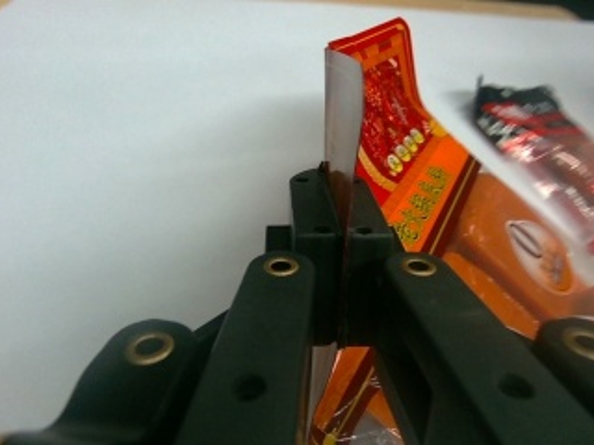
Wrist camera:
Q1. Which of the surface at 30,134 and the surface at 84,423 is the camera farther from?
A1. The surface at 30,134.

Q2. How far would I have to move to get from the surface at 296,325 to the surface at 555,65 in a straight line? (Unit: mm)
A2. 481mm.

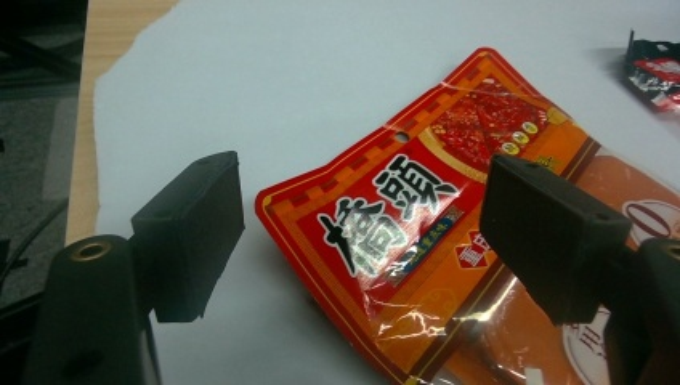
Q3. Which of the surface at 316,84 and the surface at 632,260 is the camera farther from?
A3. The surface at 316,84.

Q4. How far would I have to move to get from the surface at 279,356 to the surface at 640,44 in a straight line? (Unit: mm)
A4. 328mm.

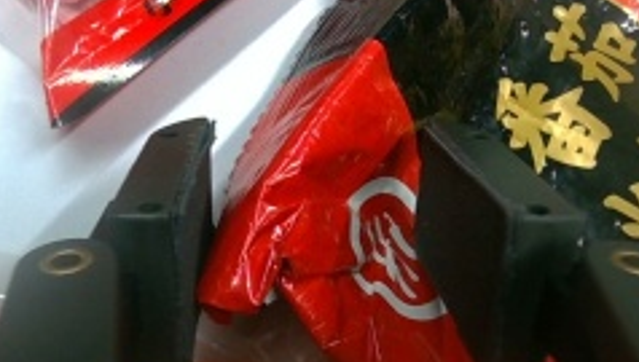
Q5. Which of the surface at 248,108 and the surface at 46,277 is the camera farther from?
A5. The surface at 248,108.

Q6. How far would I have to move to get from the surface at 248,108 to the surface at 183,320 in a straight line? (Unit: mm)
A6. 62mm.

